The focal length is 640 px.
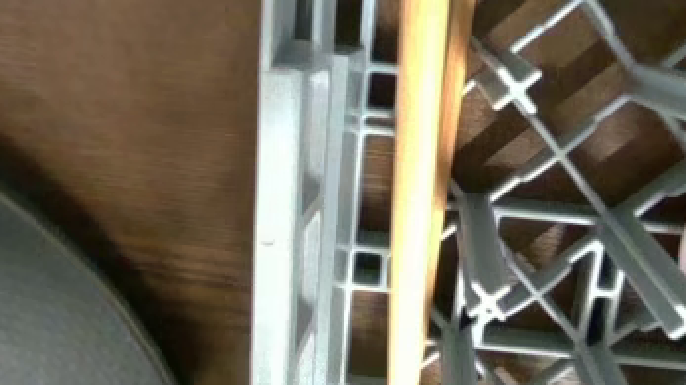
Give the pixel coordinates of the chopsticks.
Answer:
(422,143)

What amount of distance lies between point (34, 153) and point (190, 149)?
0.065m

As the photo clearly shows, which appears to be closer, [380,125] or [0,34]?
[380,125]

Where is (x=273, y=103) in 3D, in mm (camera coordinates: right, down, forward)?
(-16, -21, 151)

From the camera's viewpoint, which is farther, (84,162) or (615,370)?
(84,162)

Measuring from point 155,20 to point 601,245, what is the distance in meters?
0.189

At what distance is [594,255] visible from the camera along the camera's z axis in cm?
23.6

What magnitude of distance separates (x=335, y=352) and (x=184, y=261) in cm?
7.8

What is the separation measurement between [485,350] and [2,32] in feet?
0.746

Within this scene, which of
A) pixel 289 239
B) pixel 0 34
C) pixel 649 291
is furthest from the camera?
pixel 0 34

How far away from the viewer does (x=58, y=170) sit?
274 millimetres

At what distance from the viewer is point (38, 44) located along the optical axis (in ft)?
0.857

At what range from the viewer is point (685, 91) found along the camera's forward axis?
0.167 m

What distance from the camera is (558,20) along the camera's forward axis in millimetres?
223

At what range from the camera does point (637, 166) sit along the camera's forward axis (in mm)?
233

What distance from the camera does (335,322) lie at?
0.231 metres

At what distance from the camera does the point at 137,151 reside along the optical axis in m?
0.266

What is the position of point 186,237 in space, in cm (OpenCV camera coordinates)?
(-6.4, 1.9, 27.3)
